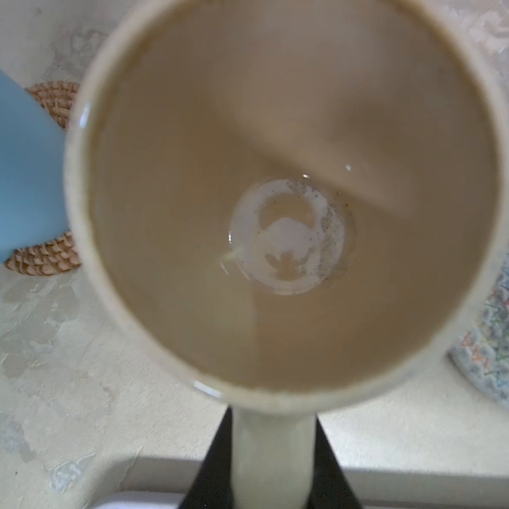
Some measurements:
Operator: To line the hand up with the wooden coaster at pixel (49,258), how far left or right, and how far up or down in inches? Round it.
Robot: Left by 5 inches; up by 1 inch.
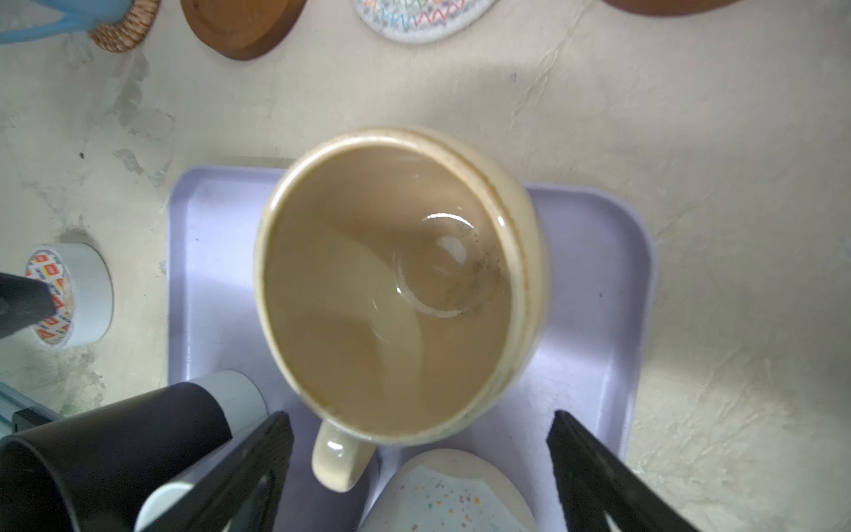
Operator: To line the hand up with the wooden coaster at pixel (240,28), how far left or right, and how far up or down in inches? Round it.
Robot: Left by 5 inches; up by 5 inches.
